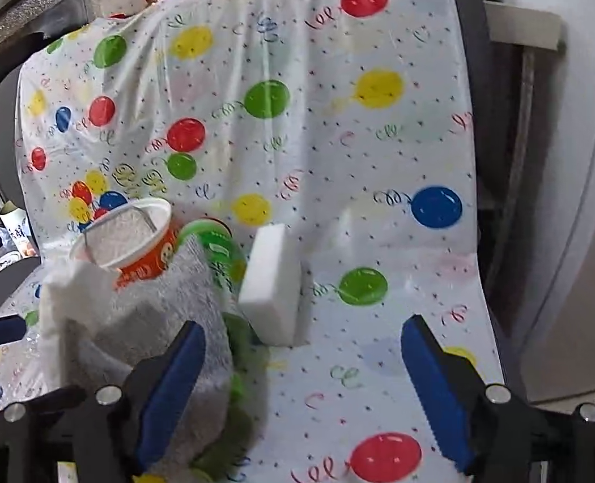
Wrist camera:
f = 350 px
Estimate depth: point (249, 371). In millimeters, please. It's roughly 303 mm from the lens.
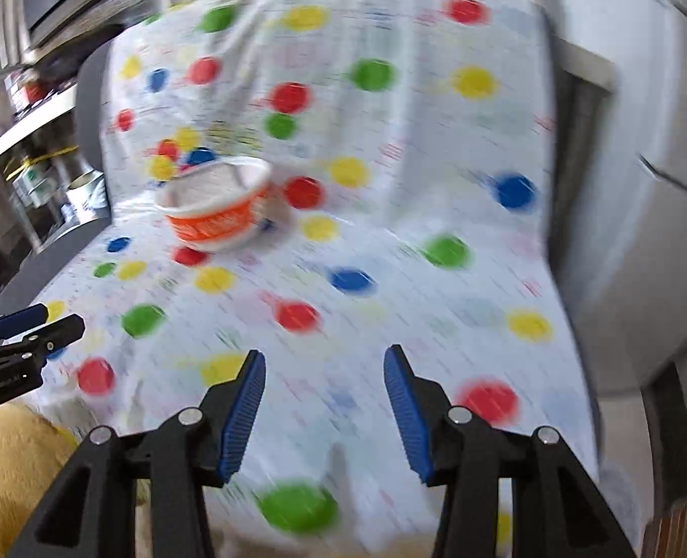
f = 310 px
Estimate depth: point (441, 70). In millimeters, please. It's roughly 291 mm from the lens.
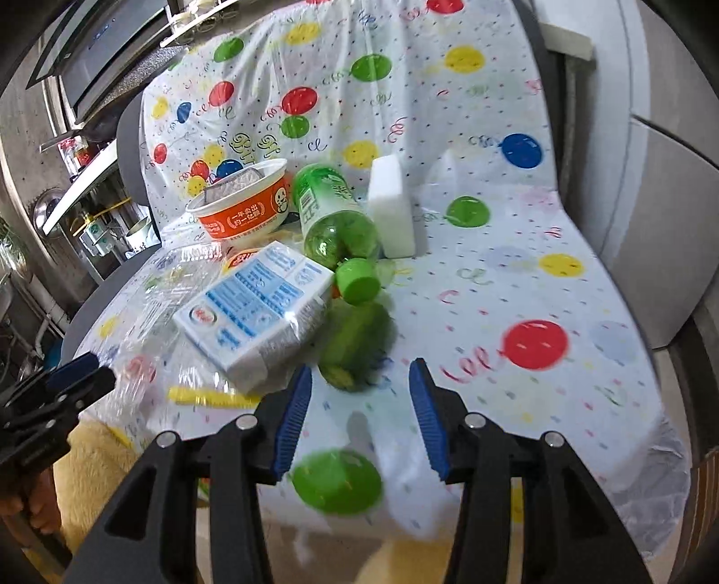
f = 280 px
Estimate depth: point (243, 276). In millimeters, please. It's roughly 193 mm from the lens.
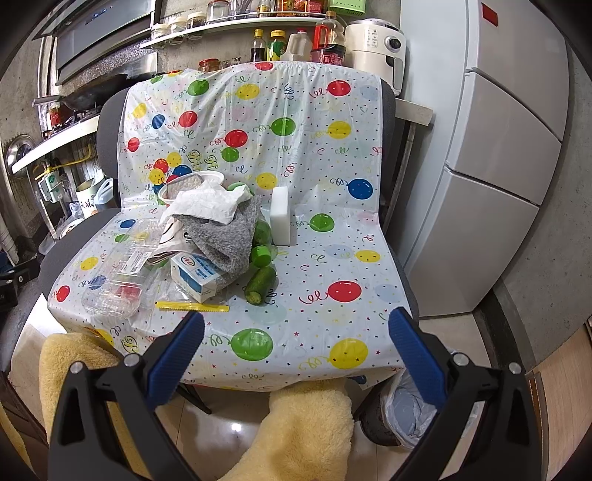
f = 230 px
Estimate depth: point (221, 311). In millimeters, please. It's roughly 294 mm from the lens.
